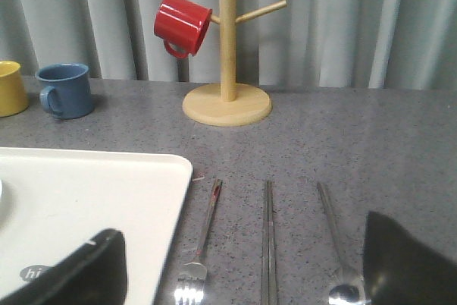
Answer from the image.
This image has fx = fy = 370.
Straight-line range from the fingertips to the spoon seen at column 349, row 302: 0.237 metres.
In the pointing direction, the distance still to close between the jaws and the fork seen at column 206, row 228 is 0.232 metres.
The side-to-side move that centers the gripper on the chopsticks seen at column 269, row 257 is 0.023 metres right.
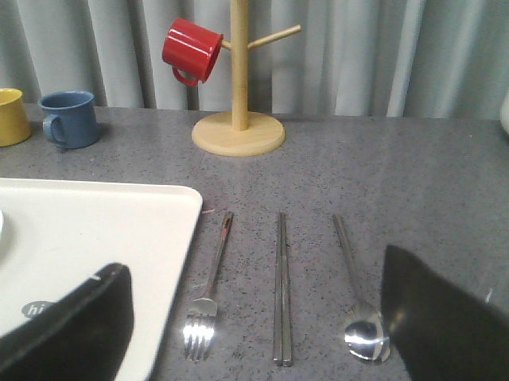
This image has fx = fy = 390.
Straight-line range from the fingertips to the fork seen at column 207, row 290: 0.250 metres.
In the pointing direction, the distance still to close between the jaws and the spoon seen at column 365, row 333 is 0.160 metres.
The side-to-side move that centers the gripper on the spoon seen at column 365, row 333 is 0.088 metres right.
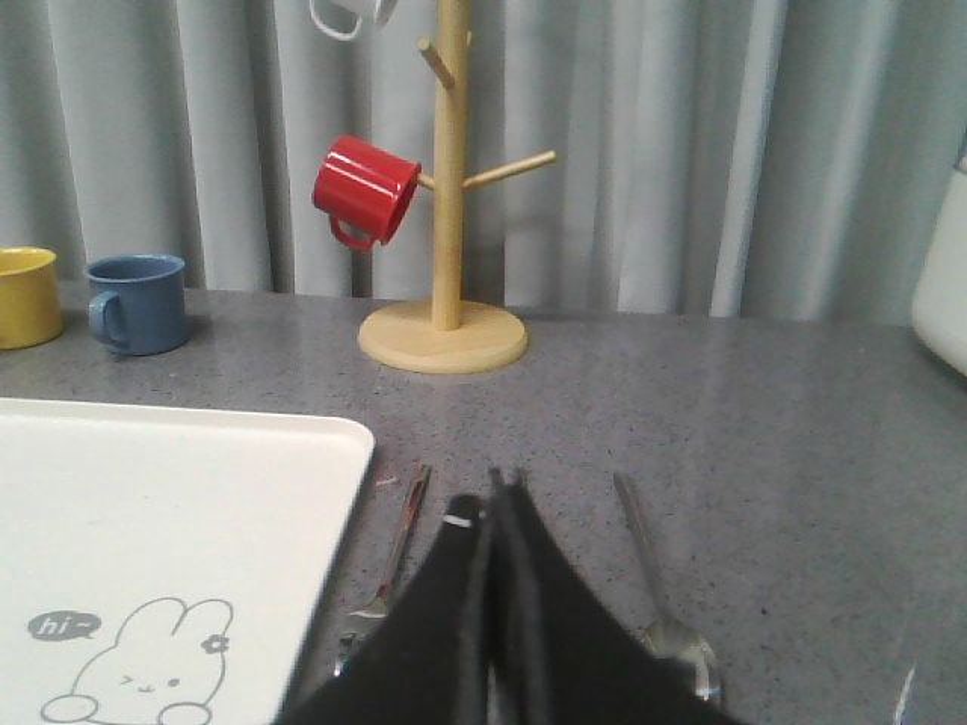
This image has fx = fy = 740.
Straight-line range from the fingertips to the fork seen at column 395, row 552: 0.290 metres.
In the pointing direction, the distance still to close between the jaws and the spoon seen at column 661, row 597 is 0.204 metres.
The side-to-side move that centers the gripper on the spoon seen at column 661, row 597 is 0.085 metres right.
